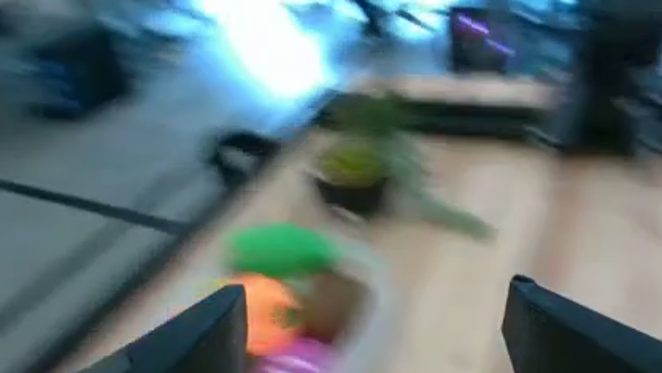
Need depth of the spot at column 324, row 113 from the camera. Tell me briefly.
The spot at column 324, row 113 sits about 75.0 centimeters away.
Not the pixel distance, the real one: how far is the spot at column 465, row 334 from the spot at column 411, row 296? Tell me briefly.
Approximately 6.0 centimeters.
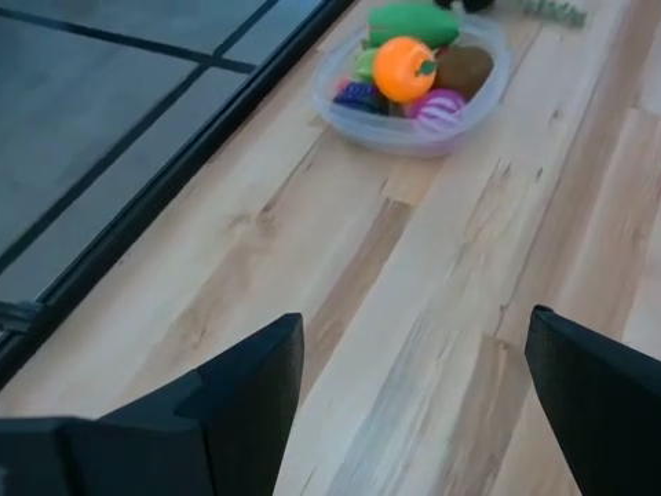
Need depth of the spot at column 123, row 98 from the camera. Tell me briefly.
The spot at column 123, row 98 sits about 215.1 centimeters away.
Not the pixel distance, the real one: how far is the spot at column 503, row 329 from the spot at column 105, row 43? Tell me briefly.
Approximately 278.2 centimeters.
